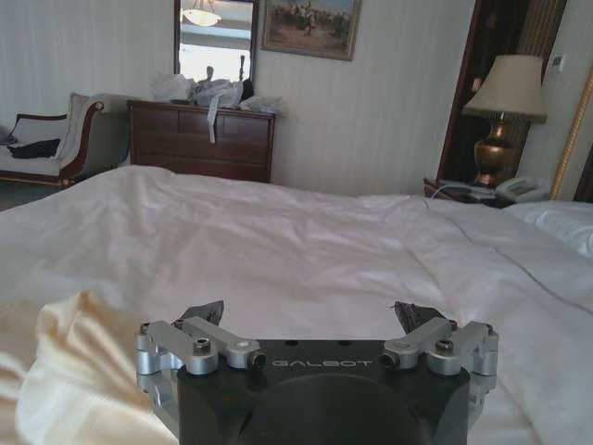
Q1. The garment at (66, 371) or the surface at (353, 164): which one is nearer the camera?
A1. the garment at (66, 371)

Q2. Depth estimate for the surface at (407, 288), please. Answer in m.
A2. approximately 0.710 m

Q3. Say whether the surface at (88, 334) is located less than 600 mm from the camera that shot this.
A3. yes

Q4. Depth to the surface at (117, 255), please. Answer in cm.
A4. approximately 71.0 cm

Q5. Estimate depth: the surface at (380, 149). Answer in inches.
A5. approximately 134.9 in

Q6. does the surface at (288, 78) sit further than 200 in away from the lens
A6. no

